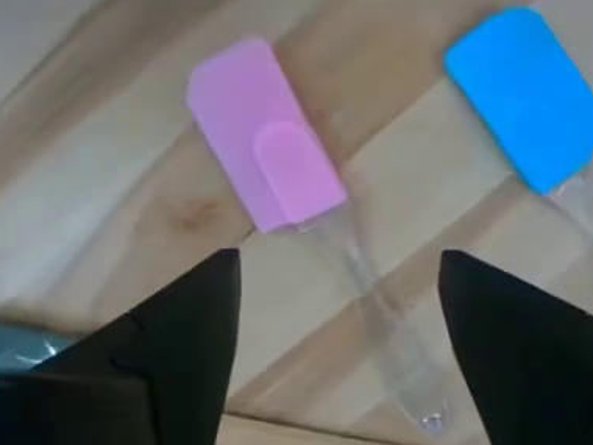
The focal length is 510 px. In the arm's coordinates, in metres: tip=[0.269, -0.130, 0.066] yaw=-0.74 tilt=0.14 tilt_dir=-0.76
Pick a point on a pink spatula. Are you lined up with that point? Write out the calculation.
Pink spatula: at (264, 136)
Going straight down, the gripper lands at: (301, 180)
Error right in the picture ≈ -0.012 m
Error up in the picture ≈ 0.015 m
Picture right, in the arm's axes = (cos(yaw), sin(yaw)) = (cos(-0.74), sin(-0.74)) = (0.738, -0.674)
Picture up, in the arm's axes = (-sin(yaw), cos(yaw)) = (0.674, 0.738)
Move = error right · picture right + error up · picture up = -0.012 · (0.738, -0.674) + 0.015 · (0.674, 0.738) = (0.001, 0.019) m
New position = tip + move = (0.269, -0.130) + (0.001, 0.019) = (0.270, -0.111) m
Distance to move = √(0.001² + 0.019²) = 0.019 m
Lined up (within 0.02 m)? 0.019 < 0.02, so yes
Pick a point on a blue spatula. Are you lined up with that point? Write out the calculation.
Blue spatula: at (526, 96)
Going straight down, the gripper lands at: (301, 180)
Error right in the picture ≈ 0.071 m
Error up in the picture ≈ 0.027 m
Picture right, in the arm's axes = (cos(yaw), sin(yaw)) = (cos(-0.74), sin(-0.74)) = (0.738, -0.674)
Picture up, in the arm's axes = (-sin(yaw), cos(yaw)) = (0.674, 0.738)
Move = error right · picture right + error up · picture up = 0.071 · (0.738, -0.674) + 0.027 · (0.674, 0.738) = (0.071, -0.028) m
New position = tip + move = (0.269, -0.130) + (0.071, -0.028) = (0.340, -0.158) m
Distance to move = √(0.071² + (-0.028)²) = 0.076 m
Lined up (within 0.02 m)? 0.076 ≥ 0.02, so no
